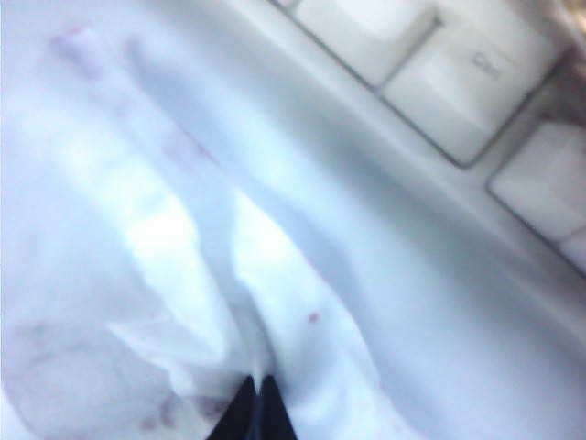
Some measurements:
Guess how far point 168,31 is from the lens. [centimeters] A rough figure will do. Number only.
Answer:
11
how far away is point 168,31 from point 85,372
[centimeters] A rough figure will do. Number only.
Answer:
9
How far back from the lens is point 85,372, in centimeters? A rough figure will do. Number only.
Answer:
11
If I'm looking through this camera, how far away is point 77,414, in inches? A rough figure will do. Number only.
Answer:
4
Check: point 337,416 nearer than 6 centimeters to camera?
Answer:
No.
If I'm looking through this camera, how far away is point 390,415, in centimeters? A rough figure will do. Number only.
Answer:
11
